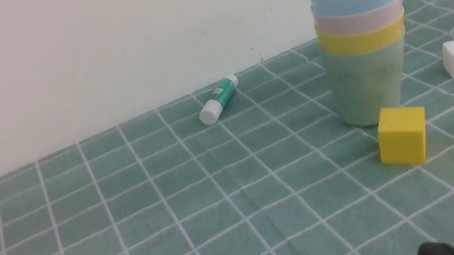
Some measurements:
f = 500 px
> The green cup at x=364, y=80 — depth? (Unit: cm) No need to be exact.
44 cm
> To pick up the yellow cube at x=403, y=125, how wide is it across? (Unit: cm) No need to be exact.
4 cm
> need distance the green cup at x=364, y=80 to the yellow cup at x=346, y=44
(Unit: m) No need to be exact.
0.04 m
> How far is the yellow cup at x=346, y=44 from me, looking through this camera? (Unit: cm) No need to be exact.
42 cm
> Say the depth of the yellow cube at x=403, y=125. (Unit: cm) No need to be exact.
41 cm
